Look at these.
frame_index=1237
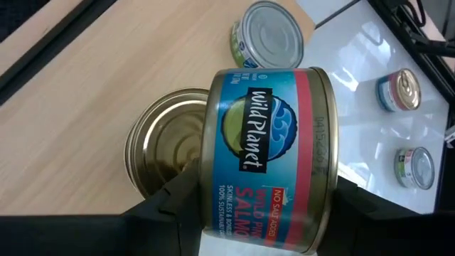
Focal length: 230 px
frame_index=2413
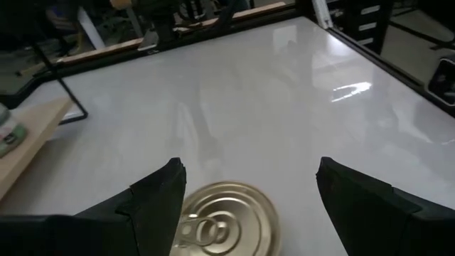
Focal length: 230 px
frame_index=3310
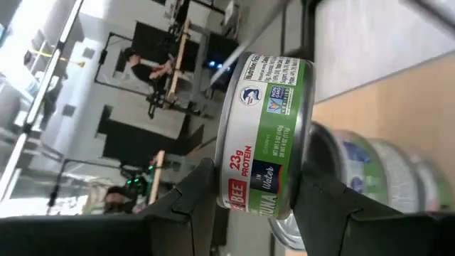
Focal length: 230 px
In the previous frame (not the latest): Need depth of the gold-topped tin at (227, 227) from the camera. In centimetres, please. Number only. 16.9
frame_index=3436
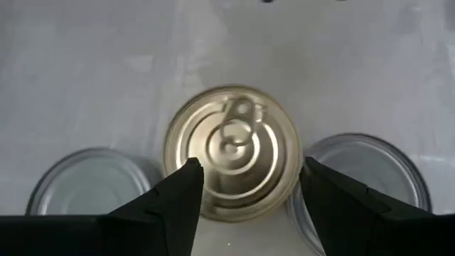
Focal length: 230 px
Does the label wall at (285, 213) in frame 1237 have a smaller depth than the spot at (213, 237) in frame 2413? yes
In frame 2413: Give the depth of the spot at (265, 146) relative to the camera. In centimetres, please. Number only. 28.4
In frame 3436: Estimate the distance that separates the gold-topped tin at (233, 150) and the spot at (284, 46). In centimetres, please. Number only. 12.2
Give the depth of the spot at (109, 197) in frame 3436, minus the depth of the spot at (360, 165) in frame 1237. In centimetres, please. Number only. -26.6
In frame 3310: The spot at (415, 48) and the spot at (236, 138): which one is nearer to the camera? spot at (236, 138)
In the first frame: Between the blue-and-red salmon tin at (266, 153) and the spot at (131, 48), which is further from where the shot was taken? spot at (131, 48)
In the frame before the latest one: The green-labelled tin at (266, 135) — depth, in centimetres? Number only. 8.7
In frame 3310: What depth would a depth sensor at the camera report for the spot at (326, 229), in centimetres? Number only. 6.8
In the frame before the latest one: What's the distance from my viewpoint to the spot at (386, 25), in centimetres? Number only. 28.9
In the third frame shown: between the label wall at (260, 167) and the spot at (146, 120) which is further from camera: spot at (146, 120)
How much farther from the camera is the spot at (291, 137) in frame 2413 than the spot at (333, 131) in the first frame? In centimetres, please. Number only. 21.4
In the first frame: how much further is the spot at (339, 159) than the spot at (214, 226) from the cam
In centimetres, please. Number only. 31.6
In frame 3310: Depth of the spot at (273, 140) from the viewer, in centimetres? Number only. 8.7
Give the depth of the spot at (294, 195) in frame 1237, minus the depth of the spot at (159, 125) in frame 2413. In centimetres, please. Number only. -28.8
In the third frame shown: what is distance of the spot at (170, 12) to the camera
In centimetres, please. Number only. 382.4
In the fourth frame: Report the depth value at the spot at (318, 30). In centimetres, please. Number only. 21.7
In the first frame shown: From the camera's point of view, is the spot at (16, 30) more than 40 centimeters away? no
